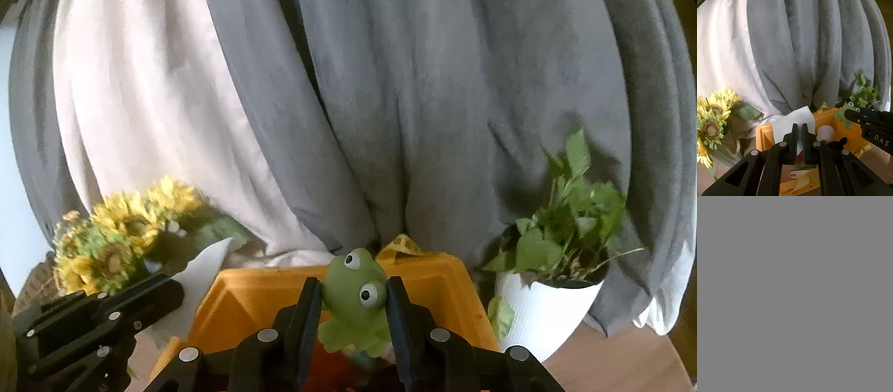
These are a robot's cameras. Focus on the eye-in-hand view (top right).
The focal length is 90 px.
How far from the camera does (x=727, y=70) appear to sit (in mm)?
234

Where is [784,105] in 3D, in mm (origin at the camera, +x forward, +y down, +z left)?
(424, 33, 45)

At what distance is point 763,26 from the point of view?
0.744 ft

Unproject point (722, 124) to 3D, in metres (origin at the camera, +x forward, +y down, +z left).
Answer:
(0.138, 0.051, 0.146)

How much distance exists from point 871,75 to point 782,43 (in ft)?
1.35

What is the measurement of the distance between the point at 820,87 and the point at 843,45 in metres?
0.23

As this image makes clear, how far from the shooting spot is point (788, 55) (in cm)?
26.7

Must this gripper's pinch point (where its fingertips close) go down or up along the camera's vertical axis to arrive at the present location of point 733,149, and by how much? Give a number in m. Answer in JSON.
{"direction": "down", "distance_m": 0.109}

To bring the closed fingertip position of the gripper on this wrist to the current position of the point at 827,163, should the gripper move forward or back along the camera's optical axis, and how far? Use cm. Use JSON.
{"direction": "back", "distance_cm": 8.0}

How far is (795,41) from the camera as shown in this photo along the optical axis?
10.54 inches

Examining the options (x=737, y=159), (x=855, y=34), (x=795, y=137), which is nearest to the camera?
(x=795, y=137)

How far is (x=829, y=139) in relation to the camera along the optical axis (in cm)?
26.4

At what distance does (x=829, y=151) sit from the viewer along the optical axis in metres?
0.06

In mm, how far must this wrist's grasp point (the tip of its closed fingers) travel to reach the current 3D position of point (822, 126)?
186

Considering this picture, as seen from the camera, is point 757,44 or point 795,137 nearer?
point 795,137

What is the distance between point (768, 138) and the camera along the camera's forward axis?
0.25 m

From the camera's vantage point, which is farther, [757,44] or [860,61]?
[860,61]

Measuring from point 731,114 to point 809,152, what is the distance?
0.28 meters

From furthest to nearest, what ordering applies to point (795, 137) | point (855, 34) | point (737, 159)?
point (855, 34)
point (737, 159)
point (795, 137)

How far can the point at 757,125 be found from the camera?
1.235 ft

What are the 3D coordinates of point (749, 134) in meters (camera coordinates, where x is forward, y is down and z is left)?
(0.370, 0.168, 0.214)

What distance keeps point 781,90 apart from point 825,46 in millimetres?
234

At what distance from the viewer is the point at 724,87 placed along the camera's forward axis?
0.25 metres

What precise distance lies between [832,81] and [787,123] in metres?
0.27

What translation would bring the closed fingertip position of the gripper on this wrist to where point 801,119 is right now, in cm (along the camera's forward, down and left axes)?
(-0.1, -1.1, -0.3)

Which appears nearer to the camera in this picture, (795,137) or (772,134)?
(795,137)

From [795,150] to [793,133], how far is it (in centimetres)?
2.5
